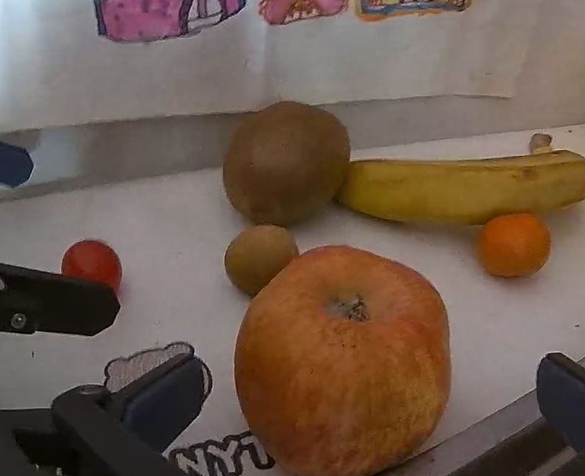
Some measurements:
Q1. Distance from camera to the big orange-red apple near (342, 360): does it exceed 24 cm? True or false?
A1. False

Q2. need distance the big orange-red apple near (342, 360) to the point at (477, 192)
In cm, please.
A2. It's about 13.3 cm.

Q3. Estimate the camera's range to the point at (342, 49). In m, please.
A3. 0.284 m, roughly.

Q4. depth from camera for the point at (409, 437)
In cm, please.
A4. The point at (409, 437) sits about 13.2 cm away.

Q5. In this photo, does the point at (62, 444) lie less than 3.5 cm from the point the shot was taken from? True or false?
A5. False

